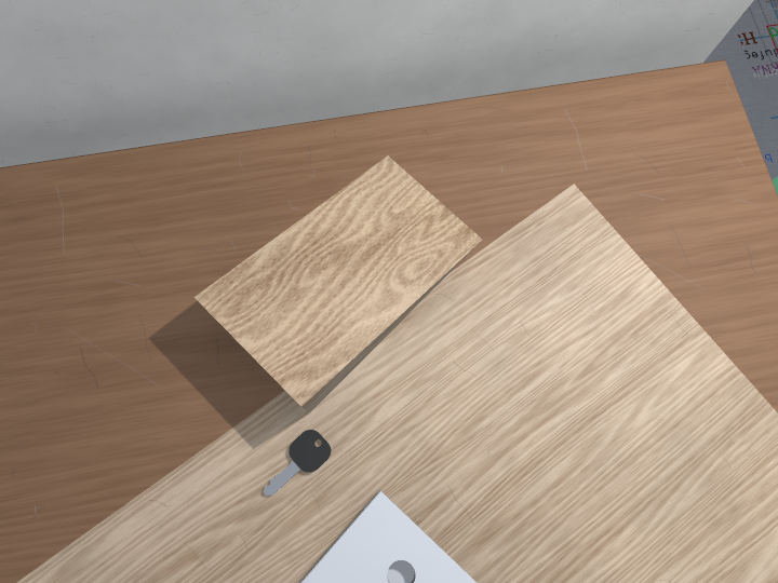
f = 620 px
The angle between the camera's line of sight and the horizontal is 74 degrees.
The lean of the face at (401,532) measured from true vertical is 90 degrees.
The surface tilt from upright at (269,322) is 75 degrees.
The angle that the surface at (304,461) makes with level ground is 1 degree.
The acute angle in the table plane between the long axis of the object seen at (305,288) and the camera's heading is 39 degrees.
